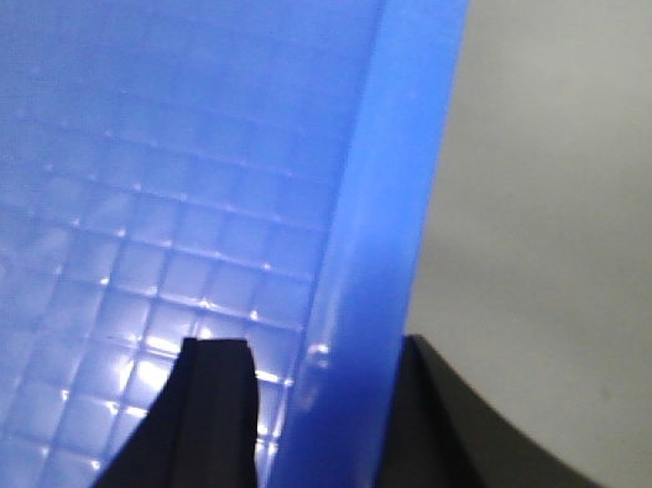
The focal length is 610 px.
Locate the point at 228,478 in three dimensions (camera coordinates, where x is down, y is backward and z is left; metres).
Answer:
(0.029, -0.077, 0.012)

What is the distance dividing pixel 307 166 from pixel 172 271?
74mm

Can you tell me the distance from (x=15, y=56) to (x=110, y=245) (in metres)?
0.104

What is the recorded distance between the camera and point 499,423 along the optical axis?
86 mm

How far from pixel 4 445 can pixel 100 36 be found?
0.588 feet

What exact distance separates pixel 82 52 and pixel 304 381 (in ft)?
0.730

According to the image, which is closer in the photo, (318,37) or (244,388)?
(244,388)

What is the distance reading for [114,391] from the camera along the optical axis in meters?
0.238

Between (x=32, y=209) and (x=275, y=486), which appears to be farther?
(x=32, y=209)

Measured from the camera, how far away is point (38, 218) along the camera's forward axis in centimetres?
25.2

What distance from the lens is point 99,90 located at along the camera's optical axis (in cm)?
26.9

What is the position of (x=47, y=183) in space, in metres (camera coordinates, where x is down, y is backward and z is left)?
(-0.026, -0.256, 0.119)

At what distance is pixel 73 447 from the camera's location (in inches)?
9.10

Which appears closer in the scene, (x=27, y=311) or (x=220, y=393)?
(x=220, y=393)

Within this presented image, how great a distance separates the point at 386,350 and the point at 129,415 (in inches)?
6.13

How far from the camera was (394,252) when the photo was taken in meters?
0.137

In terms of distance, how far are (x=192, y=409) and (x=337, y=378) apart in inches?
1.13

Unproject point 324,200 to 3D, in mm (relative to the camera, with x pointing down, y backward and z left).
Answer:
(-19, -264, 1)

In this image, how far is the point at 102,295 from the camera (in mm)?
247

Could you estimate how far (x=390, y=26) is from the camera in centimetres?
15.5

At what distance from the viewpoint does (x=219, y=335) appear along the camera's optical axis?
245 millimetres
